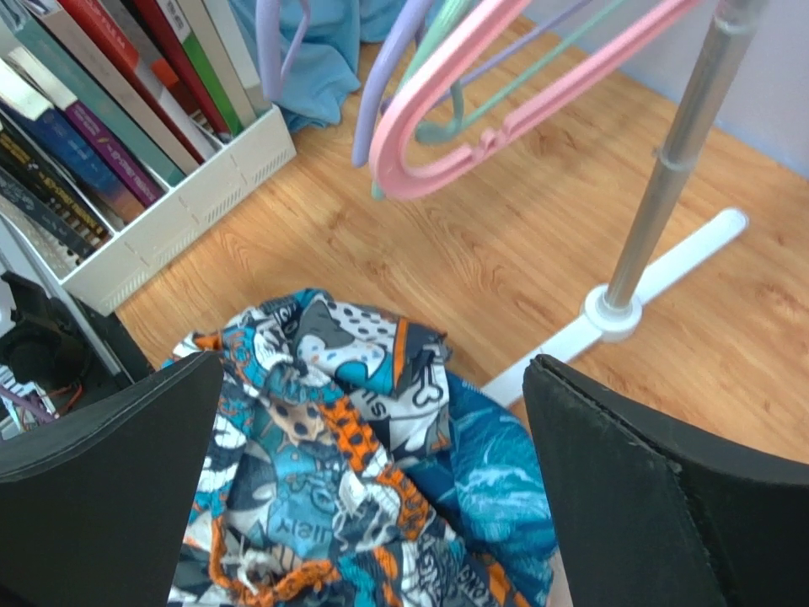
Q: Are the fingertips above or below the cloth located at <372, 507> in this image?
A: above
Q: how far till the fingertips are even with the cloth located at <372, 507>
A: 5.5 centimeters
